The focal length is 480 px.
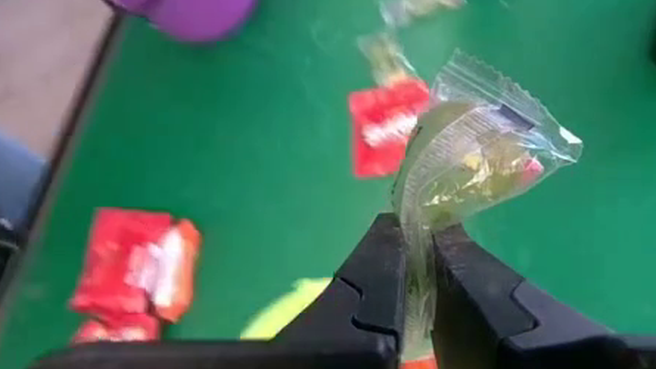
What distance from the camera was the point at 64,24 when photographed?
189.9 cm

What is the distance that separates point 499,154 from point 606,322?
0.963 ft

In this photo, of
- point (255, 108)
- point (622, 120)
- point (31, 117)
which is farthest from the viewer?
point (31, 117)

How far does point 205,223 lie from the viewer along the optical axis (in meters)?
0.438

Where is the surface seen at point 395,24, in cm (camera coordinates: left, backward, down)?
(-6.4, -44.1, -15.0)

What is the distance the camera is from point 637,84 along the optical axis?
358 mm

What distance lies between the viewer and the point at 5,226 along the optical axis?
48.2 centimetres

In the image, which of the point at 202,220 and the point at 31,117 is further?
the point at 31,117

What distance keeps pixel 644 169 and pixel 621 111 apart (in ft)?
0.165

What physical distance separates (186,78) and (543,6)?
350mm

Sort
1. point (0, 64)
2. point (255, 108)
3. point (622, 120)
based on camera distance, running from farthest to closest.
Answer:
point (0, 64) → point (255, 108) → point (622, 120)

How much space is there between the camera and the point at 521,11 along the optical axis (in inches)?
16.09

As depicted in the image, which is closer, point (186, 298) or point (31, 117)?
point (186, 298)

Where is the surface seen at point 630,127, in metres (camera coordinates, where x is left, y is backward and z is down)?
(-0.236, -0.350, -0.044)

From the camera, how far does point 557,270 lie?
1.103 feet

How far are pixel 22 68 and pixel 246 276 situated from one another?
6.124ft

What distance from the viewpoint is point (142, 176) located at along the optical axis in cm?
47.6

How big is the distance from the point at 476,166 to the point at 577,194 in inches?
11.93

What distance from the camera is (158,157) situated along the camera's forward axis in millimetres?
477

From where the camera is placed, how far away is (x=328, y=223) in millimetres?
403

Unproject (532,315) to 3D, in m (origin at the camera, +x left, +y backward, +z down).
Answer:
(-0.027, -0.062, 0.017)

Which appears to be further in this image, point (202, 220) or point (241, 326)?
point (202, 220)

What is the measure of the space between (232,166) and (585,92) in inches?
12.29
